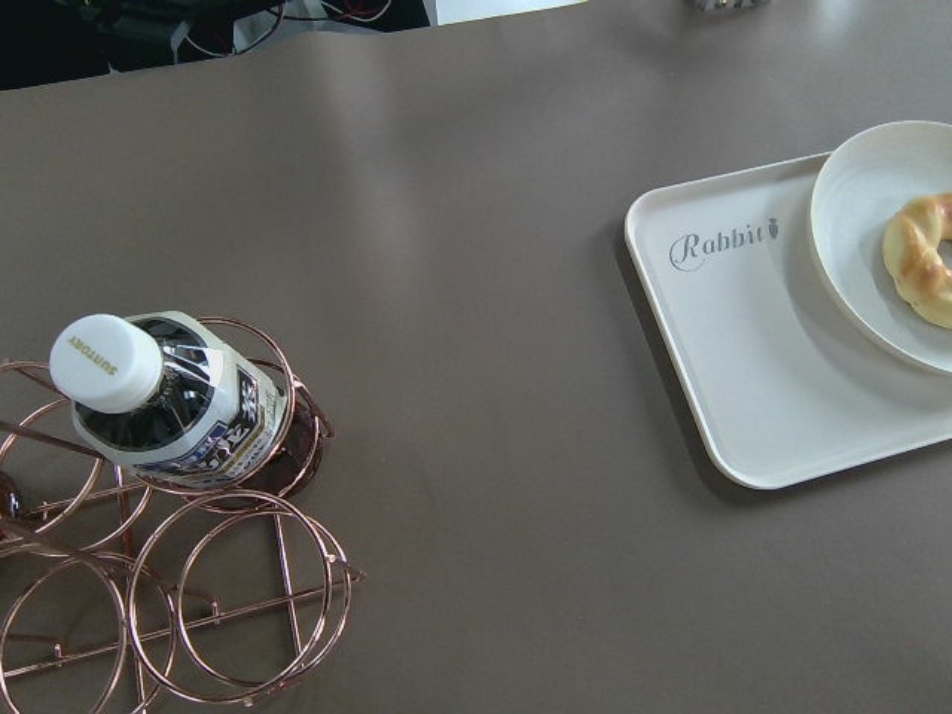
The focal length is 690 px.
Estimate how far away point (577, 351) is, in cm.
46.2
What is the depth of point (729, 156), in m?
0.521
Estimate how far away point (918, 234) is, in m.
0.467
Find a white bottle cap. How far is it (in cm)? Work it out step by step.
Pixel: (104, 360)
Endpoints: (85, 405), (127, 321)
Size in pixels = √((127 - 85)² + (405 - 321)²) = 94 px
Real size ≈ 3.0 cm
Distance = focal length × real size / size in pixels = 690 × 3.0 / 94 = 22.0 cm
